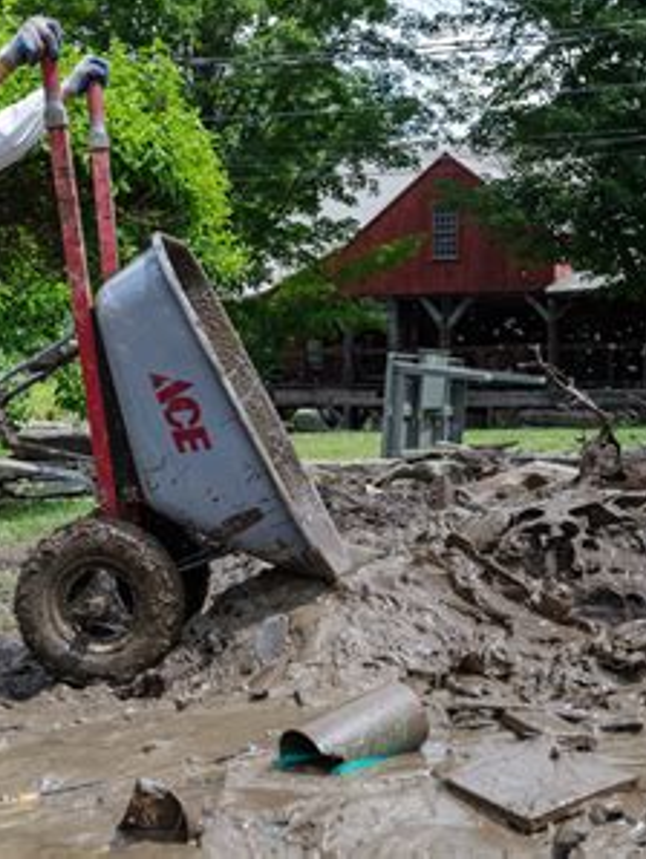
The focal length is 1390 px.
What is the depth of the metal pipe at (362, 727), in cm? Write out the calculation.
Edges: (275, 755), (428, 714)
Physical size ≈ 36.1 cm
Size in the image = √((428 − 275)² + (755 − 714)²) = 158 px
Depth = focal length × physical size / size in the image = 1390 × 36.1 / 158 = 317.6 cm
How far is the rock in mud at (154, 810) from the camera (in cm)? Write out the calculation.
Edges: (117, 825), (189, 825)
Physical size ≈ 14.8 cm
Size in the image = 189 − 117 = 72 px
Depth = focal length × physical size / size in the image = 1390 × 14.8 / 72 = 285.7 cm
